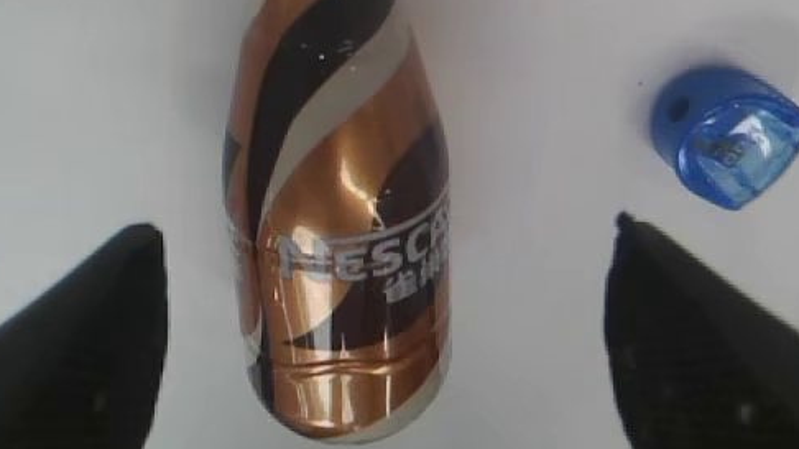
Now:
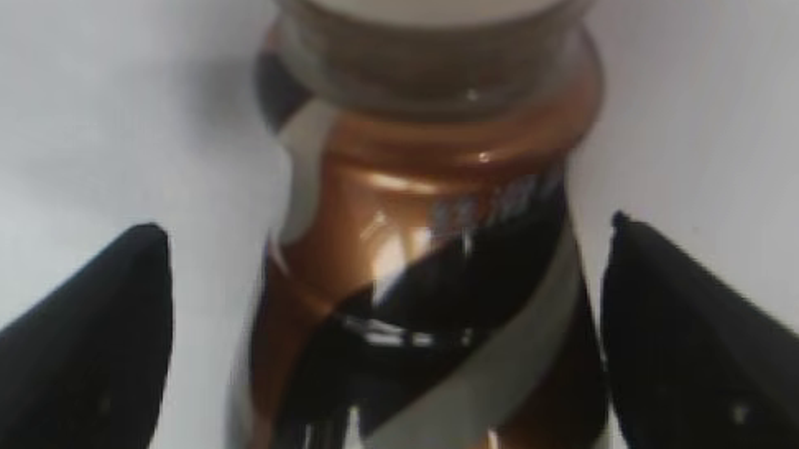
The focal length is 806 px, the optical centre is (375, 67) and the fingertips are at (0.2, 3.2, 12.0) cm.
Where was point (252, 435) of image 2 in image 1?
[239, 142]
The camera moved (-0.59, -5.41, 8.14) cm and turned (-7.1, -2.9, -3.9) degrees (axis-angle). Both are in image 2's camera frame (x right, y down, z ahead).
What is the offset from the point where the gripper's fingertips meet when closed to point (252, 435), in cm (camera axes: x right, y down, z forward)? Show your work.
Same point in image 1: (239, 142)
Lens distortion: small
With the camera's turn undone = (239, 142) rotated by (7.1, 2.9, 3.9) degrees = (280, 34)
Parallax in y = 34 - 435 = -401 px
Pixels from centre = 34 - 67 = -33 px
Depth = (focal length * move down - pixels from centre * move ahead) / parallax = (806 * (-5.41) - (-33) * 8.14) / (-401) = (-4360.46 - (-268.62)) / (-401) = -4091.84 / (-401) = 10.2 cm
Right of the camera = (x - centre x) * depth / focal length = (252 - 375) * 10.2 / 806 = -1.6 cm
Down from the camera = (y - centre y) * depth / focal length = (435 - 67) * 10.2 / 806 = 4.7 cm
Offset = (right, down, depth) - fingertips = (-1.6, 4.7, 10.2) - (0.2, 3.2, 12.0) = (-1.8, 1.5, -1.8) cm
Between the fingers? yes
